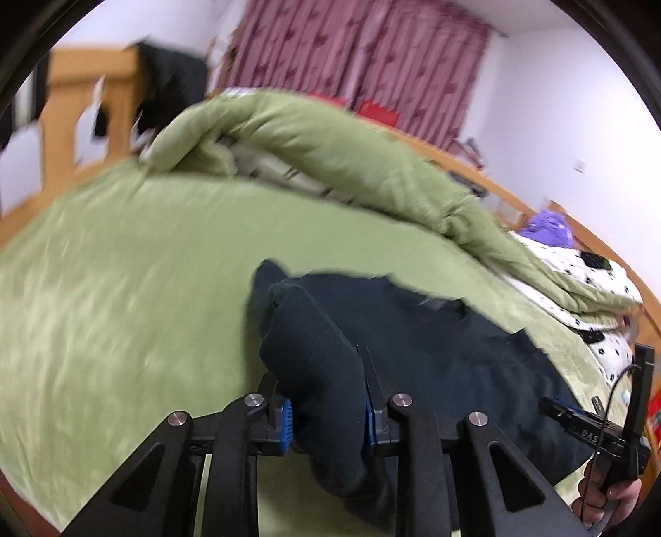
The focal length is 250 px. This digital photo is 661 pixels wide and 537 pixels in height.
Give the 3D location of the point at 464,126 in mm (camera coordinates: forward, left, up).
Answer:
(1912, -1397, 1636)

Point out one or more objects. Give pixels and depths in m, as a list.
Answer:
- rolled green duvet (331, 153): 0.556 m

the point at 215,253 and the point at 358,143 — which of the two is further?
the point at 358,143

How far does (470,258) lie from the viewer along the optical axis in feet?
2.179

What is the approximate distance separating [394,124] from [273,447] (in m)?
2.331

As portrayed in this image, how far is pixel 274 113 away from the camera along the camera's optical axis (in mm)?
521

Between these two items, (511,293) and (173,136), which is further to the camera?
(511,293)

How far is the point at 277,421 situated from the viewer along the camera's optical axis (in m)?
0.073

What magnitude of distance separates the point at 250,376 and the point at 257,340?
0.044 metres

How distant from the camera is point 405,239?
0.595 m

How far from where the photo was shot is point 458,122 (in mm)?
1893

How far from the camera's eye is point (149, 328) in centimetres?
21.1

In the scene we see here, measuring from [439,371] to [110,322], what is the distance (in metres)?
0.371

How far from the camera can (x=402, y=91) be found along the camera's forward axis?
5.681ft

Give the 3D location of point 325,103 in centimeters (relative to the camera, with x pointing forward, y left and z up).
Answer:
(58.4, 0.3, 52.2)

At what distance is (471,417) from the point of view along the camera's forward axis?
0.214 ft

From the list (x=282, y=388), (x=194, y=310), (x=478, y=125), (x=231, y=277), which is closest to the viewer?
(x=282, y=388)

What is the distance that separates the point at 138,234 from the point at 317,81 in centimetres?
220.0
